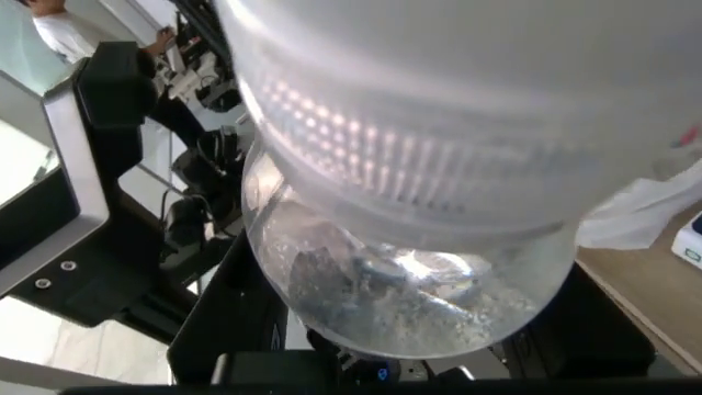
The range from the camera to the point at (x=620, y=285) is fifty-two centimetres.
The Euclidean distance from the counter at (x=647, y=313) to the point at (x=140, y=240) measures sixty-one centimetres.
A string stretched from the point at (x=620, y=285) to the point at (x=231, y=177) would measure sixty-four centimetres.
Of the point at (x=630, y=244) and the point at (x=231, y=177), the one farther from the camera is the point at (x=231, y=177).
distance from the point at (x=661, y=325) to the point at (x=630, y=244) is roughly eleven centimetres
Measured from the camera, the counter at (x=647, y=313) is forty-eight centimetres away.
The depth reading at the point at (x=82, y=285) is twenty-five centimetres.
